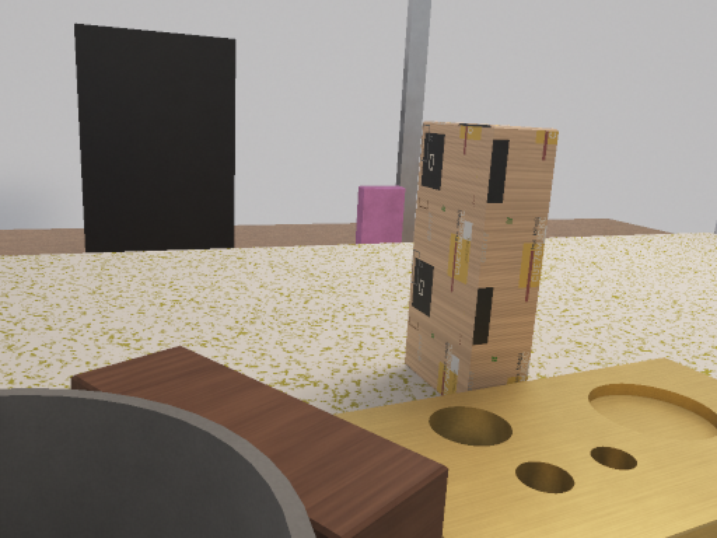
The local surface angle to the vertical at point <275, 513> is 4 deg.
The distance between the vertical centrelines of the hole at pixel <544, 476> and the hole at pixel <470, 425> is 0.032 m.
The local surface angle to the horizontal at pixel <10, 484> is 84 deg.
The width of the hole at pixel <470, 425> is 0.026 m.
